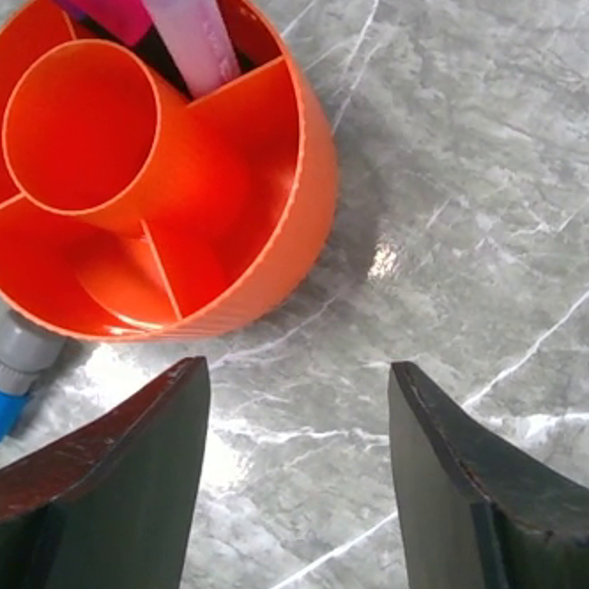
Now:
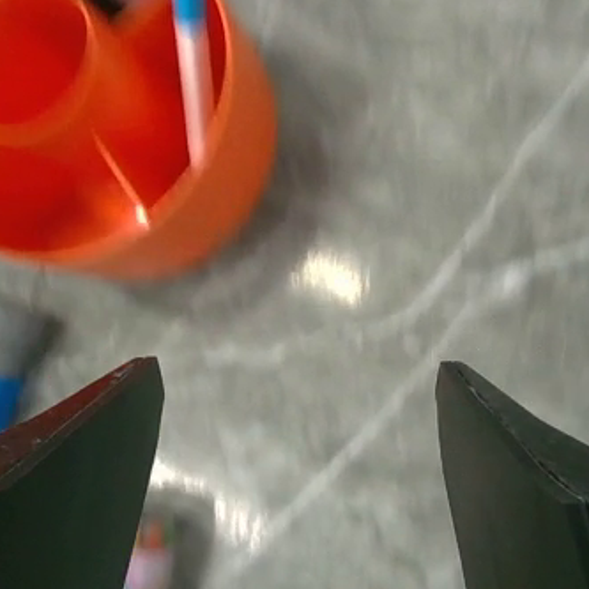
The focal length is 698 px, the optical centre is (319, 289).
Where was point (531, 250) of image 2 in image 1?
[564, 404]
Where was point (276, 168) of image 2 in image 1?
[325, 250]
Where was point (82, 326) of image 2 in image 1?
[97, 359]
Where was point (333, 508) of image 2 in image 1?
out of view
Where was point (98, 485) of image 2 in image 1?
on the gripper
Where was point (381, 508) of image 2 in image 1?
out of view
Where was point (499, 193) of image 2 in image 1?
[546, 337]
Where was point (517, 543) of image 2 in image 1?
on the gripper
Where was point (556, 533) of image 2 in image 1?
on the gripper
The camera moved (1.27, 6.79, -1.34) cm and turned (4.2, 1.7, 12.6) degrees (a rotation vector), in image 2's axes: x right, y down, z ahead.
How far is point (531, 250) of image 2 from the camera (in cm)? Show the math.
In image 1: (564, 404)
Lens distortion: small
With the camera's turn undone = (564, 404) rotated by (-4.2, -1.7, -12.6) degrees = (569, 401)
Parallax in y = 401 − 250 = 151 px
Pixels from centre = 401 − 289 = 112 px
Depth = (focal length × move down − pixels from centre × move ahead) / parallax = (698 × 6.79 − 112 × (-1.34)) / 151 = (4739.42 − (-150.08)) / 151 = 4889.5 / 151 = 32.4 cm
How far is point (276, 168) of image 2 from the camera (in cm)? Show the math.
In image 1: (325, 250)
Lens distortion: small
With the camera's turn undone = (325, 250) rotated by (-4.2, -1.7, -12.6) degrees = (301, 303)
Parallax in y = 303 − 168 = 135 px
Pixels from centre = 303 − 289 = 14 px
Depth = (focal length × move down − pixels from centre × move ahead) / parallax = (698 × 6.79 − 14 × (-1.34)) / 135 = (4739.42 − (-18.76)) / 135 = 4758.18 / 135 = 35.2 cm
